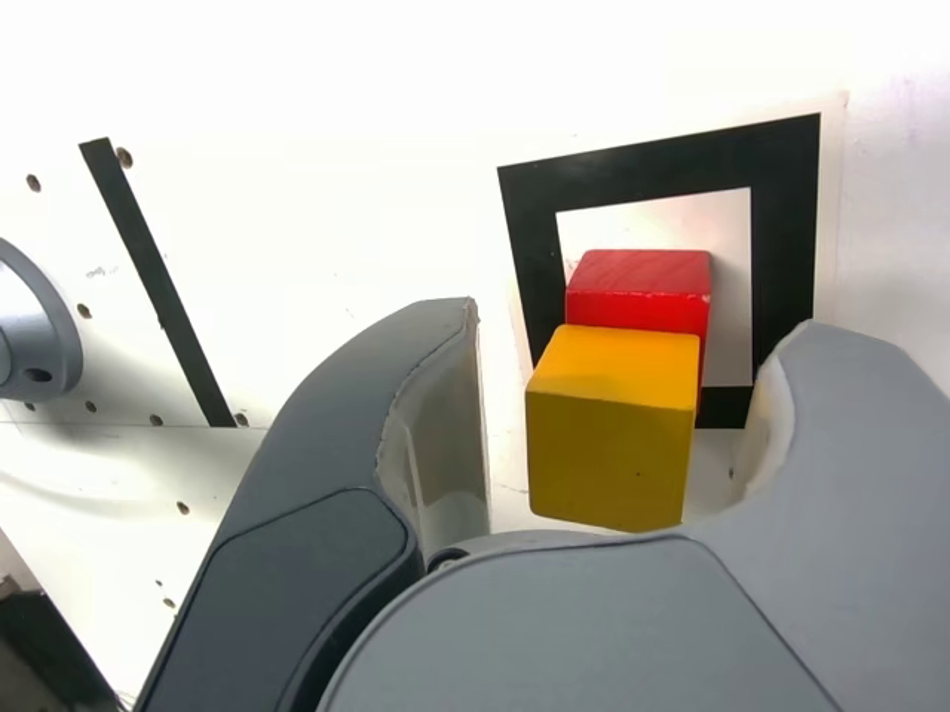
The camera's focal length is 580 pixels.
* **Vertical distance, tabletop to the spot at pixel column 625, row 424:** 7.8 cm.
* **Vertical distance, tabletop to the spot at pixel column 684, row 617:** 15.7 cm.
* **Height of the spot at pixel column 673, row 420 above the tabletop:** 7.8 cm.
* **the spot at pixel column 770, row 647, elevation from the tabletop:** 15.8 cm.
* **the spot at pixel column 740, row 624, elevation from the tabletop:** 15.7 cm.
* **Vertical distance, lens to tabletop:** 19.8 cm.
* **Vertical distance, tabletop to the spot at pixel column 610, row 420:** 7.8 cm.
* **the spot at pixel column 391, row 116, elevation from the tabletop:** 0.0 cm.
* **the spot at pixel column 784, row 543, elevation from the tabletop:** 14.6 cm.
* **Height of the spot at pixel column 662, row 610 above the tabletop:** 15.7 cm.
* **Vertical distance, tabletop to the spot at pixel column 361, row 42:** 0.0 cm.
